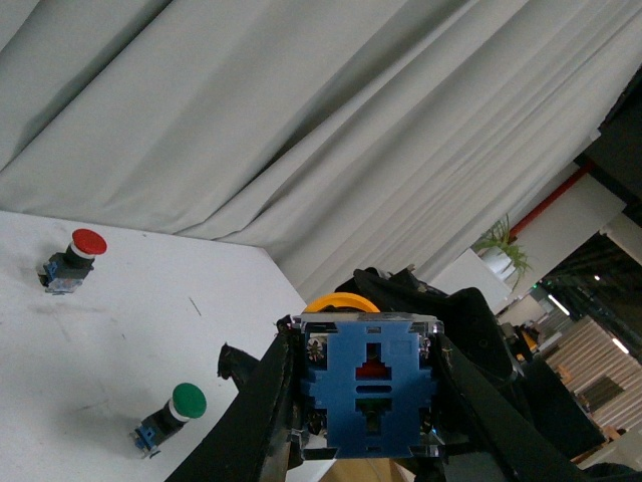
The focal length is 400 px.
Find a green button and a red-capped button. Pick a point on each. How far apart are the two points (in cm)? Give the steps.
Green button: at (191, 404), depth ≈ 38.5 cm
Red-capped button: at (87, 241), depth ≈ 44.7 cm
Gap in the image plane ≈ 20.9 cm
Depth gap = 44.7 - 38.5 = 6.2 cm
Straight-line distance = sqrt(gap in the image plane^2 + depth gap^2) = sqrt(20.9^2 + 6.2^2) = 21.8 cm
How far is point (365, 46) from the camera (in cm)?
63.4
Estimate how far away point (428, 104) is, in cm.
90.6
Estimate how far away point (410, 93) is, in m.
0.753
